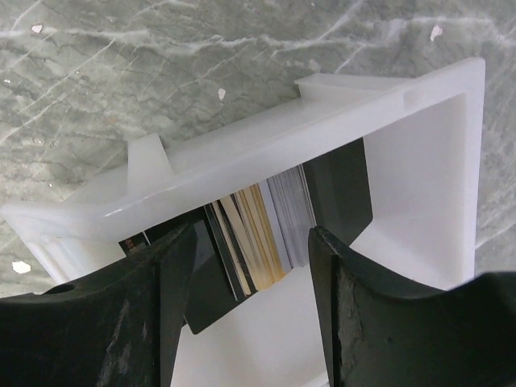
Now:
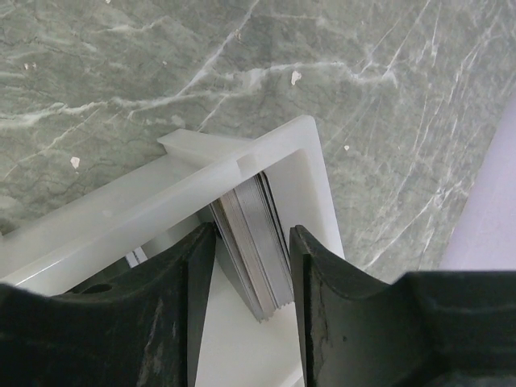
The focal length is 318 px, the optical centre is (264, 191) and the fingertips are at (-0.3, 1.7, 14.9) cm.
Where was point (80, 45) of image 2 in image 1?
out of view
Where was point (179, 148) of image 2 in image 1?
[322, 86]
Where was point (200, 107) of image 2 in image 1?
[336, 54]
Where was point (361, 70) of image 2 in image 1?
[509, 31]
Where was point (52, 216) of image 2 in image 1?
[196, 140]
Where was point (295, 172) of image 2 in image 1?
[450, 120]
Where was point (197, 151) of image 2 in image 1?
[346, 87]
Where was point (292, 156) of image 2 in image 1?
[454, 99]
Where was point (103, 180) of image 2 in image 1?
[241, 114]
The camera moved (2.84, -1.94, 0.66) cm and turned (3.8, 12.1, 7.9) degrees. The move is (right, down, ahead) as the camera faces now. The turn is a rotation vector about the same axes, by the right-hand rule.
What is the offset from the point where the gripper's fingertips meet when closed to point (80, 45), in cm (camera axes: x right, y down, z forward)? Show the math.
Match in image 1: out of view, so can't triangulate
Depth ≈ 13.9 cm
Right of the camera ≈ -8.2 cm
Down from the camera ≈ -6.5 cm
Offset = (right, down, depth) - fingertips = (-8.2, -6.5, 13.9) - (-0.3, 1.7, 14.9) = (-7.9, -8.2, -1.0) cm
Would closing now pinch that exact spot? no
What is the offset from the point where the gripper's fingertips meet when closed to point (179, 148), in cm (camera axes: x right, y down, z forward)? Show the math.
Match in image 1: (322, 86)
Lens distortion: small
Corrected for the turn = (322, 86) rotated by (-3.8, -12.1, -7.9) degrees = (241, 108)
Parallax in x = 241 - 179 = 62 px
Pixels from centre = 241 - 264 = -23 px
Depth = (focal length * move right - pixels from centre * move ahead) / parallax = (318 * 2.84 - (-23) * 0.66) / 62 = (903.12 - (-15.18)) / 62 = 918.3 / 62 = 14.8 cm
Right of the camera = (x - centre x) * depth / focal length = (179 - 264) * 14.8 / 318 = -4.0 cm
Down from the camera = (y - centre y) * depth / focal length = (148 - 191) * 14.8 / 318 = -2.0 cm
Offset = (right, down, depth) - fingertips = (-4.0, -2.0, 14.8) - (-0.3, 1.7, 14.9) = (-3.7, -3.7, -0.1) cm
Would closing now pinch that exact spot? no
